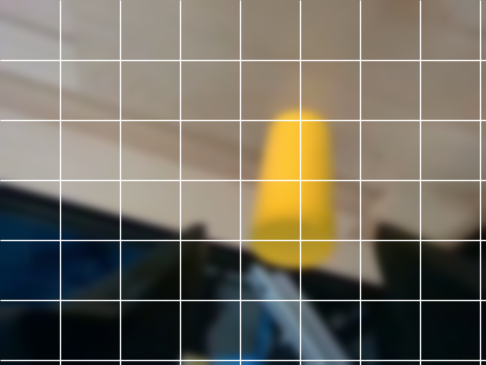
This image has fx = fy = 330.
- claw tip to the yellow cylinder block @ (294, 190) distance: 17mm
